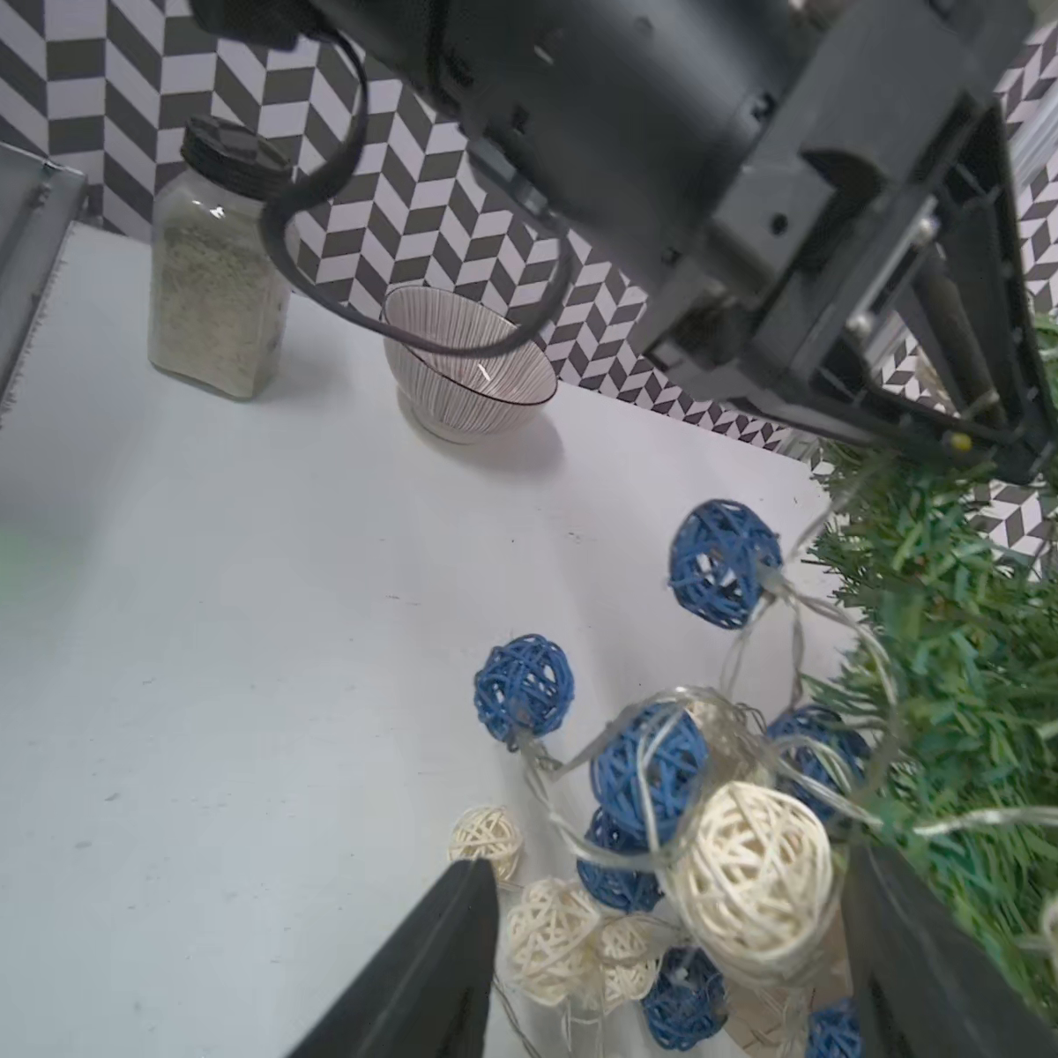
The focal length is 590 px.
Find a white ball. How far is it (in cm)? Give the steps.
Pixel: (488, 835)
Opposite edges: (455, 824), (520, 853)
Span in the image = sqrt((520 - 455)^2 + (853 - 824)^2) = 71 px
Real span ≈ 3.1 cm
Distance = focal length * real span / span in the image = 590 * 3.1 / 71 = 25.8 cm
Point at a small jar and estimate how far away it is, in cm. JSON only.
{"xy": [217, 284], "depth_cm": 30.5}
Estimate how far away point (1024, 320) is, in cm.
13.8
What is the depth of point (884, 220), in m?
0.109
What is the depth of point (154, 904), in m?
0.188
